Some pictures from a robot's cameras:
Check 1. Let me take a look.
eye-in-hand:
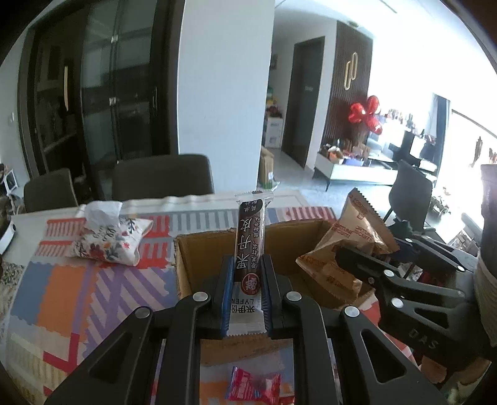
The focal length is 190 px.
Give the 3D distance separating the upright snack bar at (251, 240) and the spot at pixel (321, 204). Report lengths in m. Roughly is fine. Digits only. 2.07
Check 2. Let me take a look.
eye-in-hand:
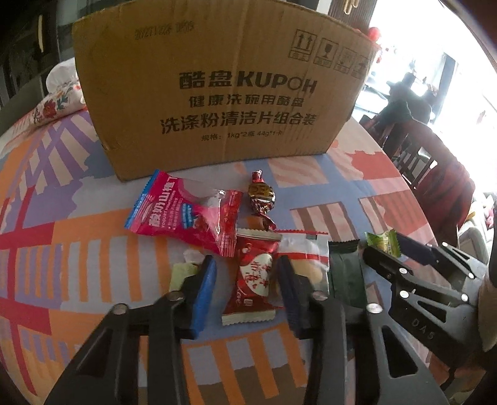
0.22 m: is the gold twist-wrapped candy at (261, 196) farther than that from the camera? no
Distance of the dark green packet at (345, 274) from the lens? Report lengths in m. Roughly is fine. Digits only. 0.13
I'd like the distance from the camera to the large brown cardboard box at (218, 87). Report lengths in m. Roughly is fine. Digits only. 0.11
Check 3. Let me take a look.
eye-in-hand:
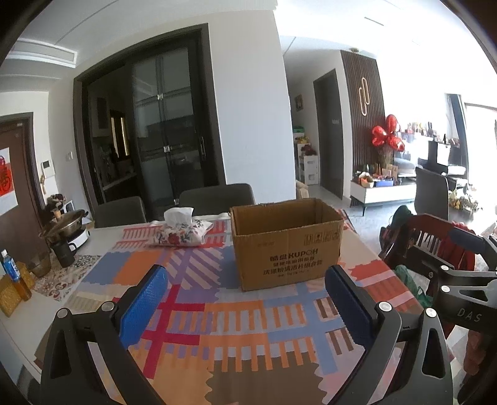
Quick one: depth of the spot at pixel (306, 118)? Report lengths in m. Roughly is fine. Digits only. 3.66
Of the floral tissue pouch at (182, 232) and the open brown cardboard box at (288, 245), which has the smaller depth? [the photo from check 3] open brown cardboard box
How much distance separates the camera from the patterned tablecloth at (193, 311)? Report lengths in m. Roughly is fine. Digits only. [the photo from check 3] 0.36
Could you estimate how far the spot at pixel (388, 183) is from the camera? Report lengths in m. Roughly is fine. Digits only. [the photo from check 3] 2.01
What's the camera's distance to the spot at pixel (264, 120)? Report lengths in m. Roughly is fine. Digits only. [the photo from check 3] 1.41
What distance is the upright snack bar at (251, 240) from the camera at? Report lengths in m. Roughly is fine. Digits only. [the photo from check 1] 0.13
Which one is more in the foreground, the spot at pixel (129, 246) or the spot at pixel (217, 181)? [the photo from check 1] spot at pixel (129, 246)
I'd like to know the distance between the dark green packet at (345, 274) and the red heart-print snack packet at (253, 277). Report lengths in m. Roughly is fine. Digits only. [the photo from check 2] 0.07
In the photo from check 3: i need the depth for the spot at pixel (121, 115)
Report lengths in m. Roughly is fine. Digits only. 2.90
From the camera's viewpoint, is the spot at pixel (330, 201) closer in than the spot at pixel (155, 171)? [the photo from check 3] no
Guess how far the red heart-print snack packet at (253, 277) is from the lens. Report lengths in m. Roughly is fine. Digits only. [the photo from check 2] 0.11
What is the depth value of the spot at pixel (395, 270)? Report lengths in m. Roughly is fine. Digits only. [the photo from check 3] 0.48
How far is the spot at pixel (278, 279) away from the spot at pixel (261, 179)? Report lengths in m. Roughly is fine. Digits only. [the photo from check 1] 1.50
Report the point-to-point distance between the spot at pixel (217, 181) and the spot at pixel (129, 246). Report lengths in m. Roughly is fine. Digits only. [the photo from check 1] 1.13
